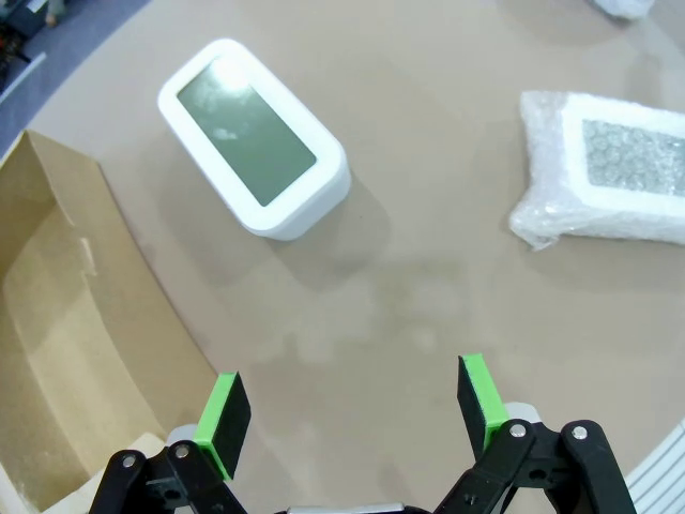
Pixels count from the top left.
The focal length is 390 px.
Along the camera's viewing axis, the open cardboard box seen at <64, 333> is 27.2 centimetres out.
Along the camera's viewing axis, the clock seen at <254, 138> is 21.5 centimetres out.
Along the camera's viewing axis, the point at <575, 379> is 22.2 centimetres out.
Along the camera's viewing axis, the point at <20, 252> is 28.5 centimetres out.
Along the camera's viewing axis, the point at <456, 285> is 23.7 centimetres out.
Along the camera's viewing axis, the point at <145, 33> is 29.1 centimetres out.
